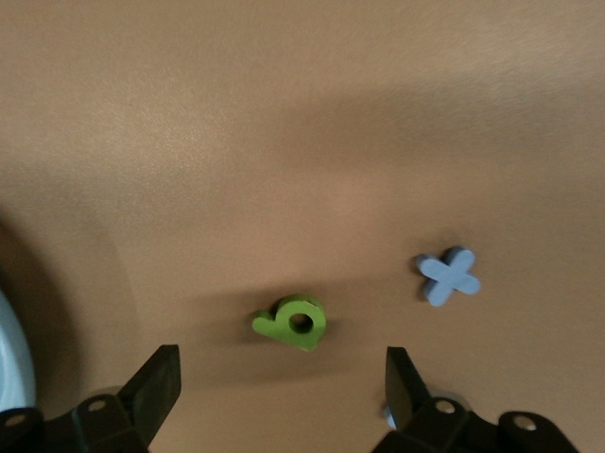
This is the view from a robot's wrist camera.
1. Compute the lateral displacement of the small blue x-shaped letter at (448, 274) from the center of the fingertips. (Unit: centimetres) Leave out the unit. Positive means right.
+7.5
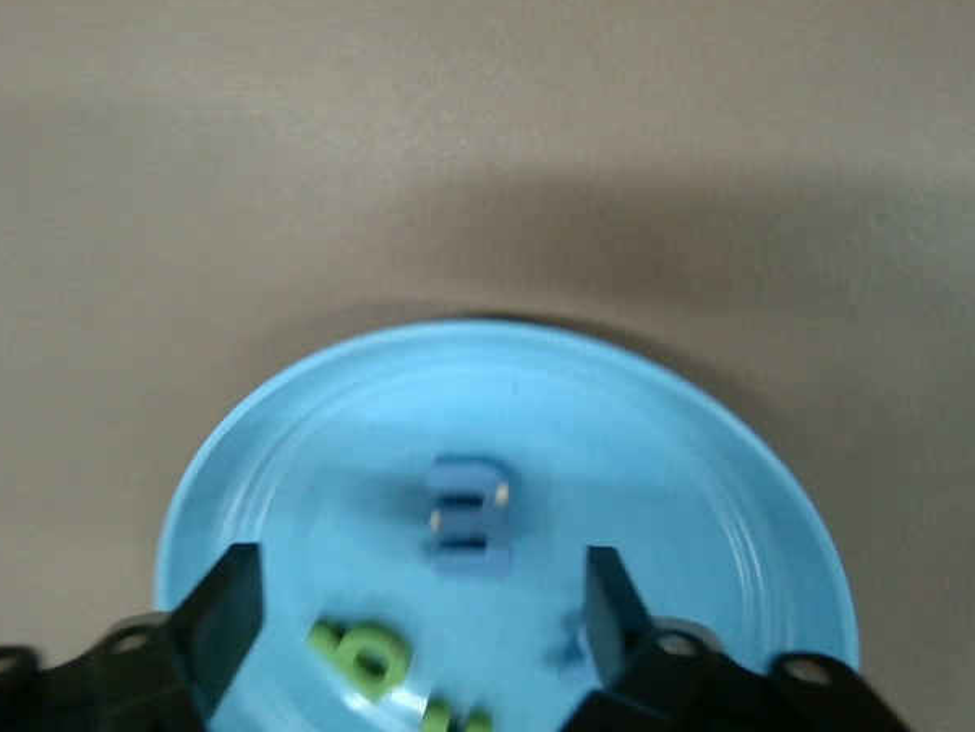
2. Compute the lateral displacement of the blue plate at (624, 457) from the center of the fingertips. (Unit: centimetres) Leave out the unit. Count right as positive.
+5.7
